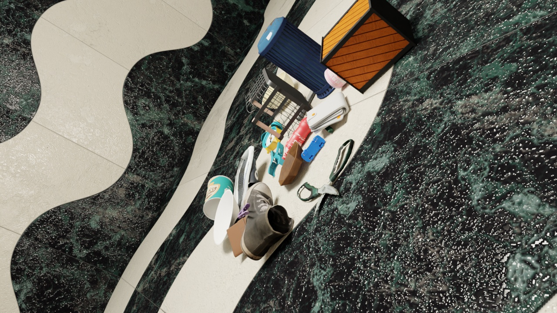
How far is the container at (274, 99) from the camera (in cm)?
128.1
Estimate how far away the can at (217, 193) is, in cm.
145.3
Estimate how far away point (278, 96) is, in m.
1.485
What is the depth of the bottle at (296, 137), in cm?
117.2
